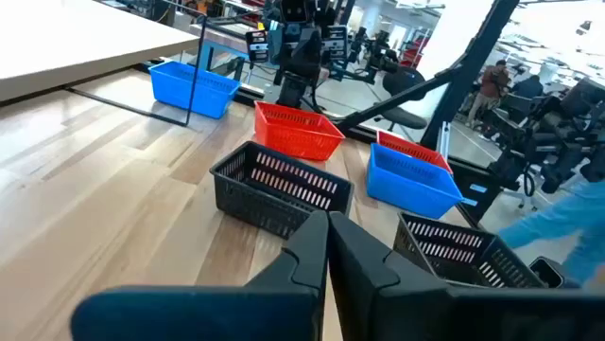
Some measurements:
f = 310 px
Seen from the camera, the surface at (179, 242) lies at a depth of 30.0 cm.
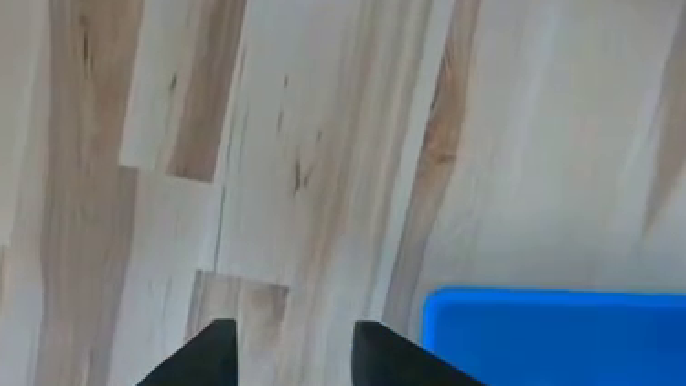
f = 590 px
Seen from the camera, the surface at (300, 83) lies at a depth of 27.0 cm.
